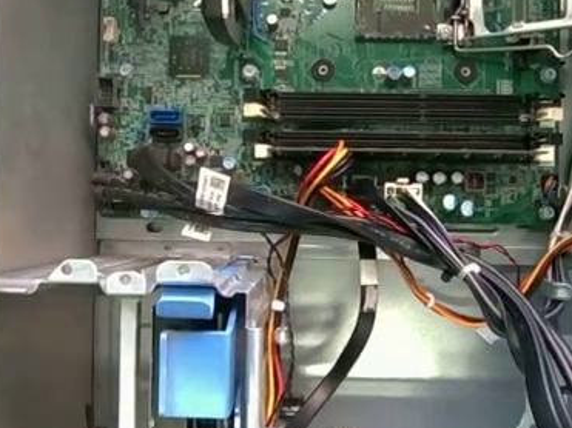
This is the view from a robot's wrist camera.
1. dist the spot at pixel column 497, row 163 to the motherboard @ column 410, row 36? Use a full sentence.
The distance from the spot at pixel column 497, row 163 to the motherboard @ column 410, row 36 is 8.1 centimetres.
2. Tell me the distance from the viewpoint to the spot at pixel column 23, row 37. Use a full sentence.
The spot at pixel column 23, row 37 is at a depth of 24.2 centimetres.
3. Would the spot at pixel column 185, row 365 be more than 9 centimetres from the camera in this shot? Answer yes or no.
yes
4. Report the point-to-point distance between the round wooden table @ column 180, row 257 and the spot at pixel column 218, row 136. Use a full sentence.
I don't see any round wooden table in this image.
